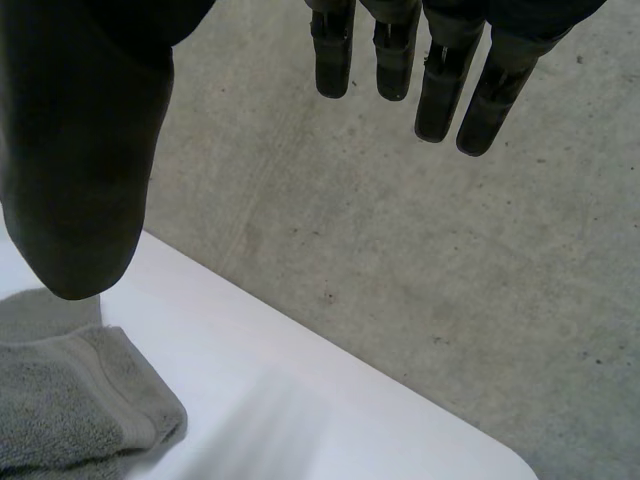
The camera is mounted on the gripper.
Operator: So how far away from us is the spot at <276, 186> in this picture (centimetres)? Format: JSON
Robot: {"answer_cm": 72}
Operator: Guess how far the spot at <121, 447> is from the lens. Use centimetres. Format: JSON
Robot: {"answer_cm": 31}
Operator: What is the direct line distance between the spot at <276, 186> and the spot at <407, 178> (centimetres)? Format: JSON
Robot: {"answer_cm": 23}
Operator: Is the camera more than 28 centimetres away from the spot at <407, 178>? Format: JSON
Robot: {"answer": true}
